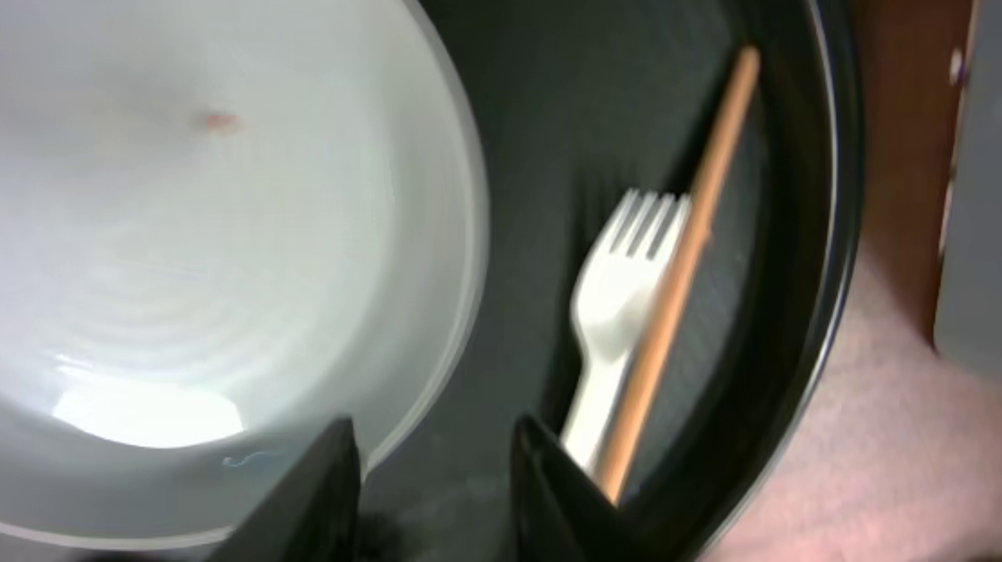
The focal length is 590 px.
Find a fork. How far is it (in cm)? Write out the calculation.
Pixel: (628, 258)
Endpoints: (571, 312), (638, 335)
Span in the image = √((638 - 571)² + (335 - 312)²) = 71 px
Actual span ≈ 2.3 cm
Depth = focal length · actual span / span in the image = 590 · 2.3 / 71 = 19.1 cm
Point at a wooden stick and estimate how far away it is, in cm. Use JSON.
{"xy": [739, 87], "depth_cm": 16.2}
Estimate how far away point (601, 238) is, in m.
0.178
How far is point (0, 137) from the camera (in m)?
0.150
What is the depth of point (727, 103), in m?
0.164
